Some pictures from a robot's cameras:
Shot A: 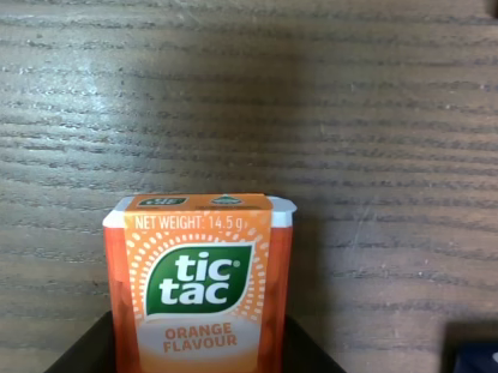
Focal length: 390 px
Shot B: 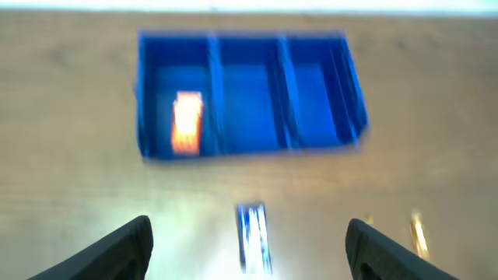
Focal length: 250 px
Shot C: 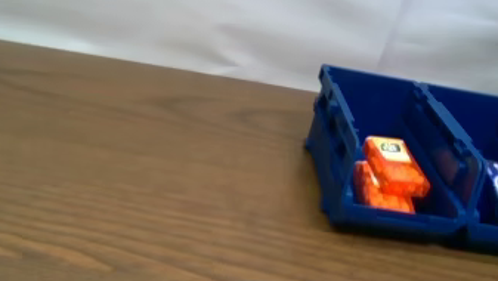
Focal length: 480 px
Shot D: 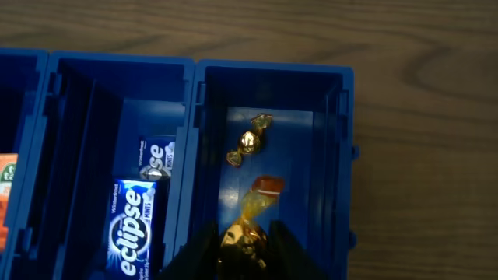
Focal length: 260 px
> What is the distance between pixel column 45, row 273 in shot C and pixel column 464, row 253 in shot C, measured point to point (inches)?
12.8 in
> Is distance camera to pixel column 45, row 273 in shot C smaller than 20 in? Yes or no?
yes
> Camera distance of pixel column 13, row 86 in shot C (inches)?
19.0 in
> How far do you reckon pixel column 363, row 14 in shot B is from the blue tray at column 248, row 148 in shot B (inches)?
15.6 in
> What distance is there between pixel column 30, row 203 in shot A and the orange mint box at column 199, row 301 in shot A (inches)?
1.8 in
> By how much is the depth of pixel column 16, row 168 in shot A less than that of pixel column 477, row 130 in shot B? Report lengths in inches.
15.9 in
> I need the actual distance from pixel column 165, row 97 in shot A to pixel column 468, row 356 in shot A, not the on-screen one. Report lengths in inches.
3.8 in
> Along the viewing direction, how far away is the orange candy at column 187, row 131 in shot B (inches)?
13.4 in
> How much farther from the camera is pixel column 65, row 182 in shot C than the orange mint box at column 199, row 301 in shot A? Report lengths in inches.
11.6 in
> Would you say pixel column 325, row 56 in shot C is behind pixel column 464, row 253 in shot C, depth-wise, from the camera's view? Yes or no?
yes
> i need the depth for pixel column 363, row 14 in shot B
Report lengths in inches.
20.8 in
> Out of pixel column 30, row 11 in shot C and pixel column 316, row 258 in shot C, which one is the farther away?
pixel column 30, row 11 in shot C
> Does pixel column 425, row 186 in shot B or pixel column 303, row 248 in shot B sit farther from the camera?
pixel column 425, row 186 in shot B
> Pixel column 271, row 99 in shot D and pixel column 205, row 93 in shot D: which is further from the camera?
pixel column 271, row 99 in shot D
